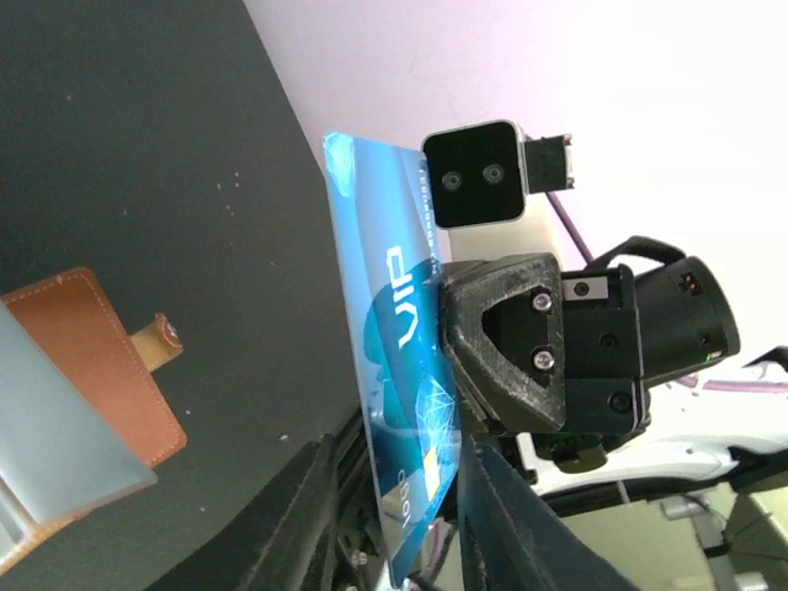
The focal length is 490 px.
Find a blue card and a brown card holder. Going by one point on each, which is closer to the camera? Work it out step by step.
Blue card: at (378, 181), depth ≈ 9.5 cm
Brown card holder: at (67, 313), depth ≈ 21.8 cm
Compare the depths: 9.5 < 21.8
Closer: blue card
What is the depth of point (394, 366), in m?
0.100
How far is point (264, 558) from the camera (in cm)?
5.3
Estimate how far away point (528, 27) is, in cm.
63.4
